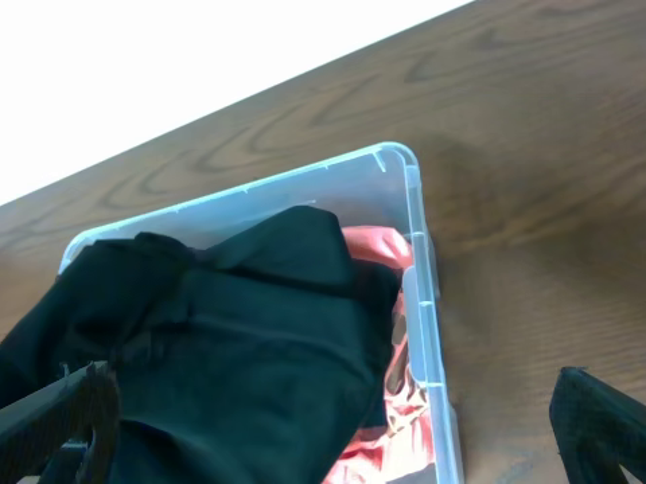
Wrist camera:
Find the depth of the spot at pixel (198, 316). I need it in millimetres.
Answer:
348 mm
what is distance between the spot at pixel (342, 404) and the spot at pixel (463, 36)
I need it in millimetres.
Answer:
469 mm
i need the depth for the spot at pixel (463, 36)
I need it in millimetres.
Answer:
536 mm
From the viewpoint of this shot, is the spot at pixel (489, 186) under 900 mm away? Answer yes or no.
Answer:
yes
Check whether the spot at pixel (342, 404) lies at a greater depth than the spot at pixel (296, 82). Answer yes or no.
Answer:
no
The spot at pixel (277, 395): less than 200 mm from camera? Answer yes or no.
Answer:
no
